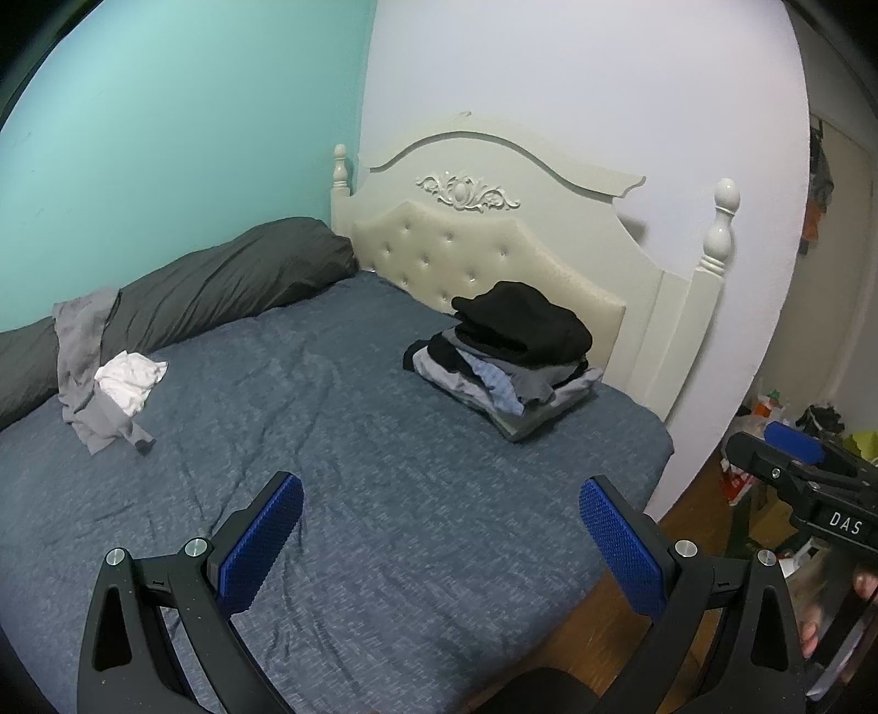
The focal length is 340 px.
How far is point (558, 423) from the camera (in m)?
0.660
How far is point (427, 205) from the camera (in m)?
0.968
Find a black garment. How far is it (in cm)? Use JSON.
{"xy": [510, 323], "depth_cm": 56.7}
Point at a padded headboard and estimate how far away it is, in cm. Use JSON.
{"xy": [465, 206], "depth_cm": 87.9}
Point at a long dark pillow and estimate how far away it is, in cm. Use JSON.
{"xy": [281, 261], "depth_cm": 101.1}
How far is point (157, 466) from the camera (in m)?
0.484
